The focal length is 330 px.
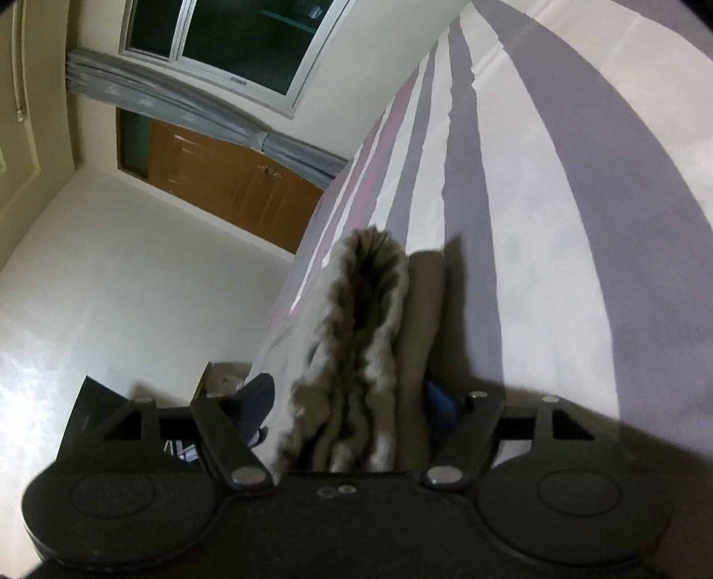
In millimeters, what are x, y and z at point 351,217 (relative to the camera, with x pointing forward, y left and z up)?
(574, -11, 150)

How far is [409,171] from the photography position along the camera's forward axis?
1.218 feet

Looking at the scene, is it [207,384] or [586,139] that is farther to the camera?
[207,384]

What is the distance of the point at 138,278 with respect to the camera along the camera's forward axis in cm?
223.5

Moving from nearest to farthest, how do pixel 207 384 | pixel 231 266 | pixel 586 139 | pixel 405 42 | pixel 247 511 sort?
pixel 247 511 → pixel 586 139 → pixel 405 42 → pixel 207 384 → pixel 231 266

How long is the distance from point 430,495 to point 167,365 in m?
2.444

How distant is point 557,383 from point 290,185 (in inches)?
92.35

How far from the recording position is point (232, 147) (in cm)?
204.7

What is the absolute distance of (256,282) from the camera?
2.704 metres

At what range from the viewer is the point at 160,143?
2.077 meters

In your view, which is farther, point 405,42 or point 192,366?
point 192,366

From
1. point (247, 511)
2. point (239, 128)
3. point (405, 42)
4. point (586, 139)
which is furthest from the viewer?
point (239, 128)

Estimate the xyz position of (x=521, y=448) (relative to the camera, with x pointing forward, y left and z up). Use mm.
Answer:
(92, -59, -49)

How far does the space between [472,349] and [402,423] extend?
5.5cm

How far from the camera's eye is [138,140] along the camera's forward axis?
2115 mm

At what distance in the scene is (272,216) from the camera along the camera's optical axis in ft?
8.280

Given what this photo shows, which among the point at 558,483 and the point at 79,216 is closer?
the point at 558,483

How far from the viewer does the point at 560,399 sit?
8.4cm

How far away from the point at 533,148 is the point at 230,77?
218.2cm

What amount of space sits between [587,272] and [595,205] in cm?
3.2

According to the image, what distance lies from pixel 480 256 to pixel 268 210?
98.76 inches

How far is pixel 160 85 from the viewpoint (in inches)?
61.37

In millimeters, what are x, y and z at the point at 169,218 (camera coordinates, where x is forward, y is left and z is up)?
(2549, 1530, 730)
